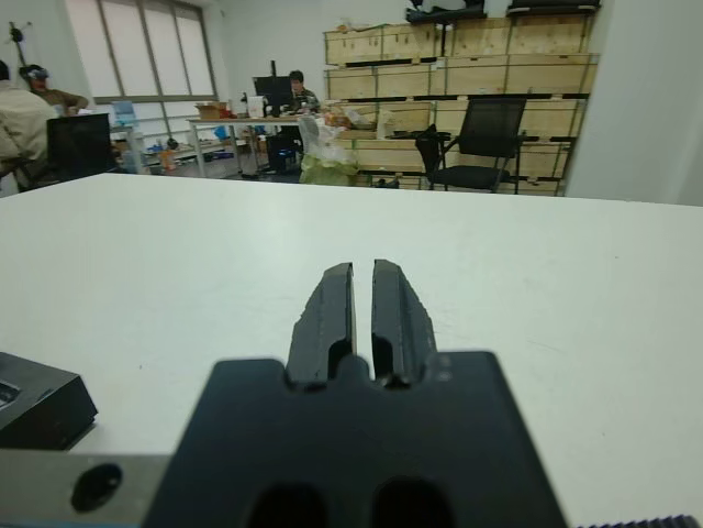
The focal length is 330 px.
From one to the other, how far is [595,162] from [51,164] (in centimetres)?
328.8

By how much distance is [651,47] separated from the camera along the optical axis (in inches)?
69.93

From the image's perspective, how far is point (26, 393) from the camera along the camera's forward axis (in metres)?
0.144

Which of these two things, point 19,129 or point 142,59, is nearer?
point 19,129

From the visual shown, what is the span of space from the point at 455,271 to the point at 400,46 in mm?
2915

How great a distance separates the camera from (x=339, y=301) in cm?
9.3

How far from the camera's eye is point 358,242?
1.222ft

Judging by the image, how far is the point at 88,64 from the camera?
3662mm

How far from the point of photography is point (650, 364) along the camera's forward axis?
0.640ft

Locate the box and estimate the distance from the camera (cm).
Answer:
[35, 408], 13.8 cm

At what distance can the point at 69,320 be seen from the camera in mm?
249

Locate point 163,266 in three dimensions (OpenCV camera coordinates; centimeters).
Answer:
(-20.2, -1.6, 32.9)

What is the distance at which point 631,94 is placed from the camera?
1914mm

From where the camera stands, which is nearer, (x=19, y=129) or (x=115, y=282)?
(x=115, y=282)

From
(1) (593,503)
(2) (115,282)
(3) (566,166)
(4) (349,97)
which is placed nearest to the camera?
(1) (593,503)

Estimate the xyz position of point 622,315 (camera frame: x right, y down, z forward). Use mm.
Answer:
(192, 24, 240)

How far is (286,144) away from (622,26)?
133.02 inches

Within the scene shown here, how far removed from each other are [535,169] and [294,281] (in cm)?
262.1
